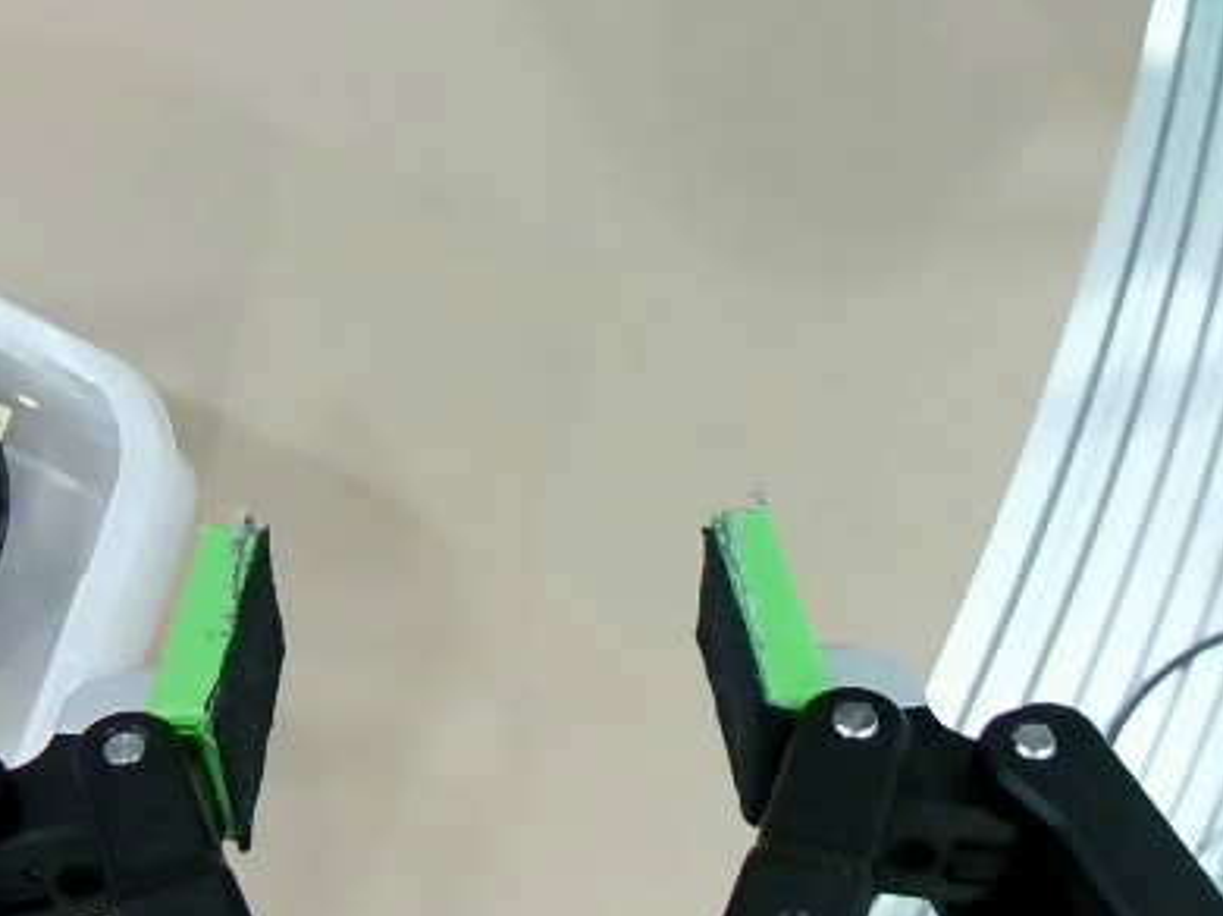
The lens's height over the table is 0.431 metres.
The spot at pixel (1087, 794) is 0.333 metres above the table.
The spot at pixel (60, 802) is 0.329 metres above the table.
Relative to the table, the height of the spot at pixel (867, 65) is 0.000 metres.
